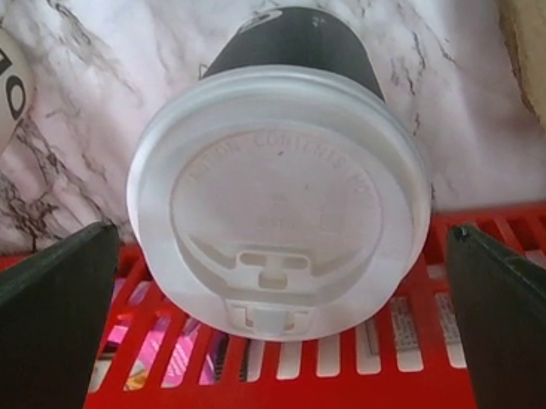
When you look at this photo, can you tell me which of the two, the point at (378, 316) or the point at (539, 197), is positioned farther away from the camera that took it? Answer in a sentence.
Comparing how far the point at (378, 316) and the point at (539, 197) are from the camera, the farther is the point at (539, 197).
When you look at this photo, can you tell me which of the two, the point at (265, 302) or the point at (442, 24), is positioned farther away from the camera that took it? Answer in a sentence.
Comparing how far the point at (265, 302) and the point at (442, 24) are from the camera, the farther is the point at (442, 24).
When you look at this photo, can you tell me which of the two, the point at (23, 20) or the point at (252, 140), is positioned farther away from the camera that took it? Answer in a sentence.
Comparing how far the point at (23, 20) and the point at (252, 140) are from the camera, the farther is the point at (23, 20).
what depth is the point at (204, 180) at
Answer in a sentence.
The camera is separated from the point at (204, 180) by 15.8 centimeters.
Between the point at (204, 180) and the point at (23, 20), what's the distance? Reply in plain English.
Straight-line distance, the point at (204, 180) to the point at (23, 20): 15.7 centimeters.
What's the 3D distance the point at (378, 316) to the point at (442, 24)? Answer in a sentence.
The segment joining the point at (378, 316) and the point at (442, 24) has a length of 12.5 centimeters.
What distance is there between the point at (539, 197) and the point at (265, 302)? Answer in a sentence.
A string stretched from the point at (539, 197) to the point at (265, 302) would measure 18.0 centimeters.
